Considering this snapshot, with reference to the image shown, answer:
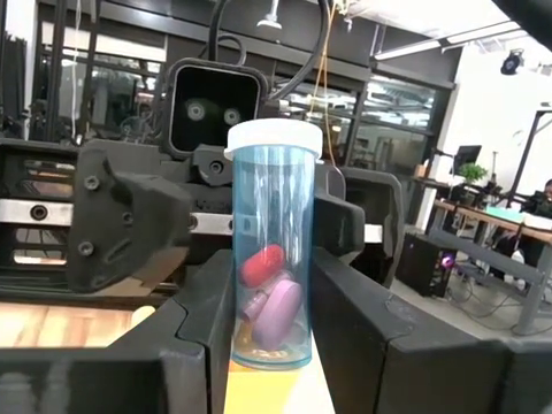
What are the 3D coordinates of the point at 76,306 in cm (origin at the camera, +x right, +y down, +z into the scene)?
(-32.4, 16.2, 58.2)

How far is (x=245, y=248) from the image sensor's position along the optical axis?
94 mm

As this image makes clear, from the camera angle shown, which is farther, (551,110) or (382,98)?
(382,98)

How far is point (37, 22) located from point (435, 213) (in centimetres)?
456.3

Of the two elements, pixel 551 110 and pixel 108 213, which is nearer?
pixel 108 213

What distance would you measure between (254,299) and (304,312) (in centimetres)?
1.3

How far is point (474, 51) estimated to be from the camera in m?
5.154

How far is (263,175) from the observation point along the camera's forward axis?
9.2cm

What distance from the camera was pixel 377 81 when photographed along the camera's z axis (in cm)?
505.8

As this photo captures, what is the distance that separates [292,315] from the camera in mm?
93

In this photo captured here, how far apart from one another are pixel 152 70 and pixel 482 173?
12.230 ft

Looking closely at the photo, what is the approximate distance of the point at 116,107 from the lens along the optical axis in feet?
14.140

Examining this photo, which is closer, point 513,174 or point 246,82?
point 246,82

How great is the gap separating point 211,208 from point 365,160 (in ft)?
17.053

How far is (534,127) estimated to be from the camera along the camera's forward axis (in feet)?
12.525

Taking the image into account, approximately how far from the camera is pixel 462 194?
3.880m

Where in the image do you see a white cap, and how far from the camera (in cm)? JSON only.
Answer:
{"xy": [274, 136], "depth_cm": 9.2}

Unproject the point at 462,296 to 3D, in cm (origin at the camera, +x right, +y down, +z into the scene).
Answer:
(167.2, 80.2, 353.9)
